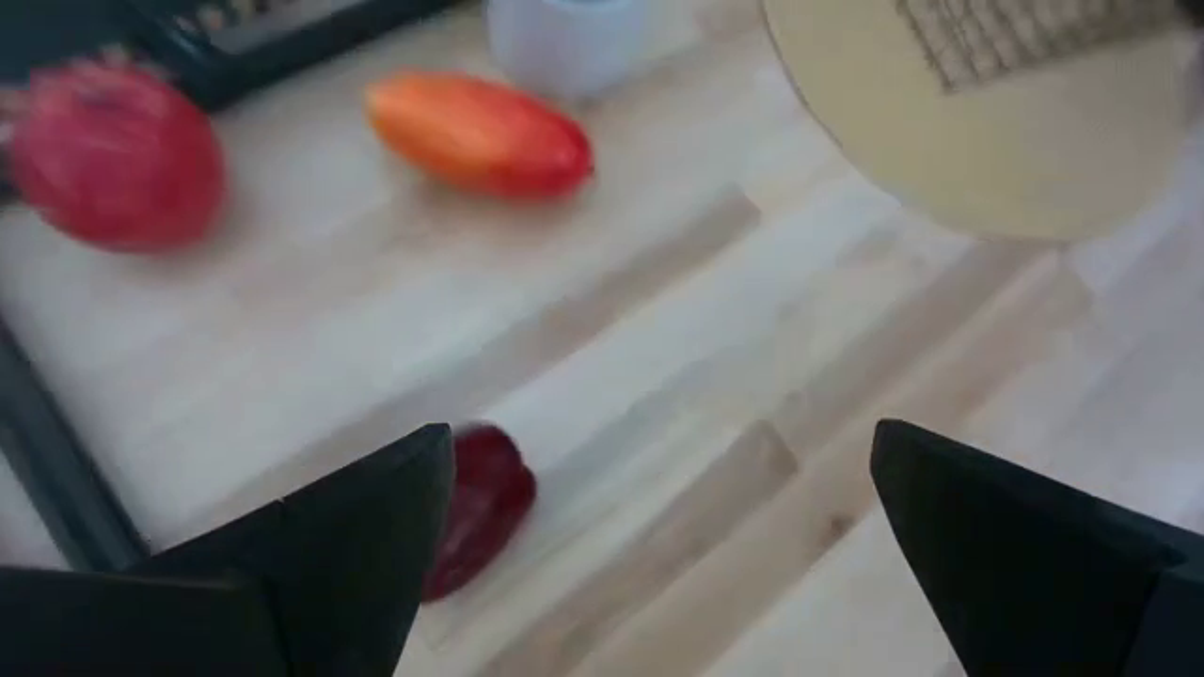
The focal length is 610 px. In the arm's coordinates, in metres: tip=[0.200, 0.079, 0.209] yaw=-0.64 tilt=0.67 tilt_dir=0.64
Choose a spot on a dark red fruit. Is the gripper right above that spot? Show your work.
Dark red fruit: pixel (480, 497)
Where the gripper would land: (539, 498)
Error right in the picture ≈ -0.028 m
Error up in the picture ≈ -0.001 m
Picture right, in the arm's axes = (cos(yaw), sin(yaw)) = (cos(-0.64), sin(-0.64)) = (0.802, -0.597)
Picture up, in the arm's axes = (-sin(yaw), cos(yaw)) = (0.597, 0.802)
Move = error right × picture right + error up × picture up = -0.028 × (0.802, -0.597) + (-0.001) × (0.597, 0.802) = (-0.023, 0.016) m
Goal = tip + move = (0.200, 0.079) + (-0.023, 0.016) = (0.177, 0.095) m
Length of the move = √((-0.023)² + 0.016²) = 0.028 m
Lined up (within 0.02 m)? 0.028 ≥ 0.02, so no
